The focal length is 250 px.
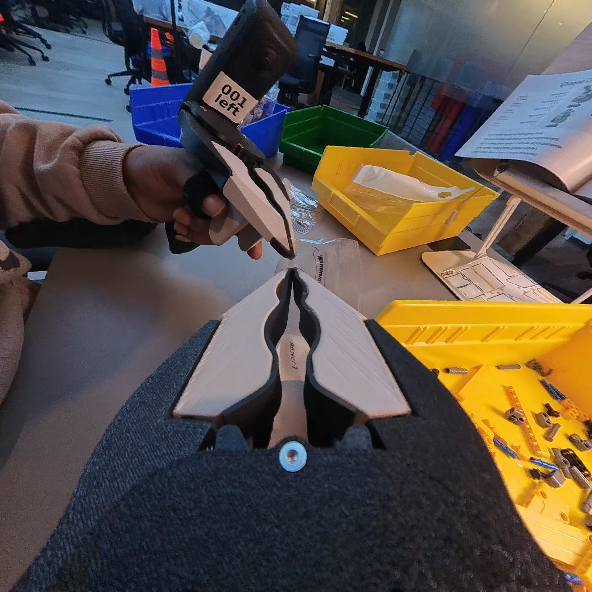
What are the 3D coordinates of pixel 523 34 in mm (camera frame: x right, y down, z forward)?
(2736, -3141, 2989)

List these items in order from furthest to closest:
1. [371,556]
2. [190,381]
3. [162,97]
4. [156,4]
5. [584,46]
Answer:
[156,4] → [162,97] → [584,46] → [190,381] → [371,556]

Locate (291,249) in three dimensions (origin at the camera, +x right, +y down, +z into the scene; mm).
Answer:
(-3, -32, 171)

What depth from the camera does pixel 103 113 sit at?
7.938 feet

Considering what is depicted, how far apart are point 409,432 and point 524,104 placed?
495mm

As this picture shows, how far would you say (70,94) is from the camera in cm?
255.7

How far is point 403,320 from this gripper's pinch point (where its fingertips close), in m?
0.11

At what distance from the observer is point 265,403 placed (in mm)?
69

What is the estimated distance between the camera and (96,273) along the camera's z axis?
27.6 cm

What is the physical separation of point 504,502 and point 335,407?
37mm

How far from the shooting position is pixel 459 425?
61 millimetres

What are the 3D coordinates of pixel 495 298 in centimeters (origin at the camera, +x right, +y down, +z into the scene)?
(31.3, 0.4, 38.9)

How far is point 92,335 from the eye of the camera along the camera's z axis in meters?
0.23

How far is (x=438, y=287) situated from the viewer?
40.2 cm

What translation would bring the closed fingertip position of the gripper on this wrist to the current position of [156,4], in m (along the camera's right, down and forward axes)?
(-1.104, -2.300, 1.817)

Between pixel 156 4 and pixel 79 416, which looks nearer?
pixel 79 416

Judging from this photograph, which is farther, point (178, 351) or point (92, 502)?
point (178, 351)

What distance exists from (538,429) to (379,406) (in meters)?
0.31

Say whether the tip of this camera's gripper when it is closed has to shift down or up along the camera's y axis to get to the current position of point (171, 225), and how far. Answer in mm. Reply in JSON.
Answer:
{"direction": "up", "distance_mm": 58}

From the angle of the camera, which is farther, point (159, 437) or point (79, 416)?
point (79, 416)

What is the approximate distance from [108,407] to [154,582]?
0.20 meters

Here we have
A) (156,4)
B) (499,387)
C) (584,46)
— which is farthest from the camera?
(156,4)

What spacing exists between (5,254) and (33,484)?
18.2cm

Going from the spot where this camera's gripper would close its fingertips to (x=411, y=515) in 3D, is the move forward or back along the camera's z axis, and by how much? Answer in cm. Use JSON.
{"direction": "back", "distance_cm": 10.9}

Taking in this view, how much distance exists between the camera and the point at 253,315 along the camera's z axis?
9.7 centimetres

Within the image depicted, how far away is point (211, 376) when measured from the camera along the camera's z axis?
0.240 feet

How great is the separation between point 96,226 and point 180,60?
2.61 m
